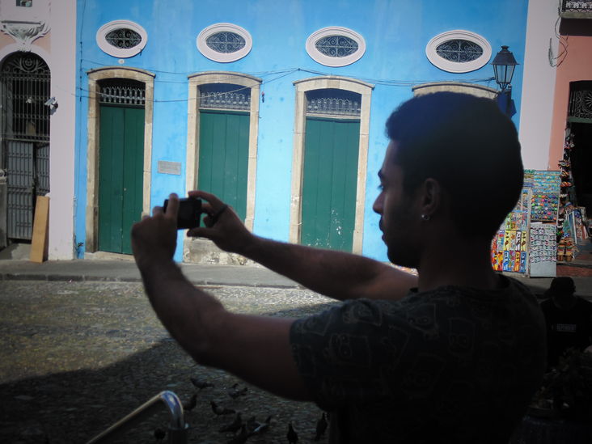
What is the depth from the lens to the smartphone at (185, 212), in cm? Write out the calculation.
Edge pixels: (162, 209), (202, 209)
True size across the view: about 7.5 cm
Size in pixels = 202 - 162 = 40 px
Focal length: about 990 px
Depth = focal length * true size / size in pixels = 990 * 7.5 / 40 = 185.6 cm
